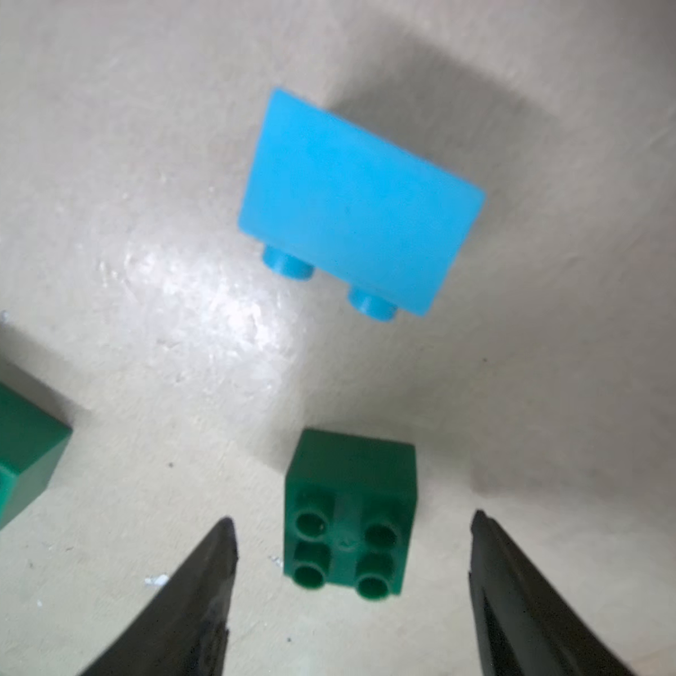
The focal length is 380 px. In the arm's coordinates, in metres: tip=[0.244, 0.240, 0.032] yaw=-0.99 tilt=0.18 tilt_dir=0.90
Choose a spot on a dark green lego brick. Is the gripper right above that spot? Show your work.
Dark green lego brick: pixel (352, 477)
Going straight down, the gripper lands at: (358, 551)
Error right in the image ≈ -0.002 m
Error up in the image ≈ 0.018 m
Image right, in the arm's axes = (cos(yaw), sin(yaw)) = (cos(-0.99), sin(-0.99)) = (0.549, -0.836)
Image up, in the arm's axes = (-sin(yaw), cos(yaw)) = (0.836, 0.549)
Move = error right × image right + error up × image up = -0.002 × (0.549, -0.836) + 0.018 × (0.836, 0.549) = (0.014, 0.012) m
Target = tip + move = (0.244, 0.240) + (0.014, 0.012) = (0.258, 0.252) m
Length of the move = √(0.014² + 0.012²) = 0.018 m
Lined up (within 0.02 m)? 0.018 < 0.02, so yes
